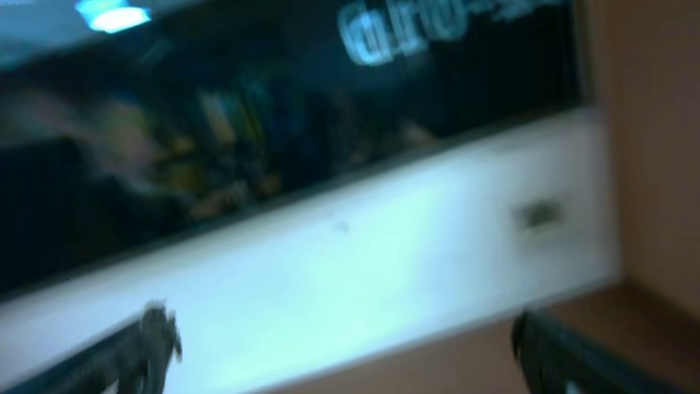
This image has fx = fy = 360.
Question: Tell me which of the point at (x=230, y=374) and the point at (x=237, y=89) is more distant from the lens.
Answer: It's the point at (x=230, y=374).

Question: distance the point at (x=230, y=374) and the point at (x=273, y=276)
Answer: Roughly 10.8 inches in a straight line.

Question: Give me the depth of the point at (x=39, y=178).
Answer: 28.6 inches or so.

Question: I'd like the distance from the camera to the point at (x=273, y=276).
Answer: Roughly 29.9 inches.

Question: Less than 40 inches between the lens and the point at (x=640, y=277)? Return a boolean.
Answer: True

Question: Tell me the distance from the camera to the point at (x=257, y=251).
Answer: 29.3 inches.

